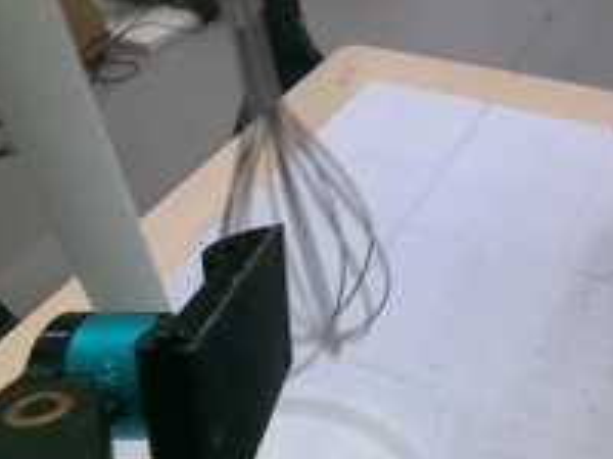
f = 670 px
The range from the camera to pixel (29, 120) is 6 inches.
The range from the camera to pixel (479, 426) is 15 inches.
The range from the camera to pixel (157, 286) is 8 inches.
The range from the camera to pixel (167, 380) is 3 inches.
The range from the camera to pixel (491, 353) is 16 inches.
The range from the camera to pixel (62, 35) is 6 inches.
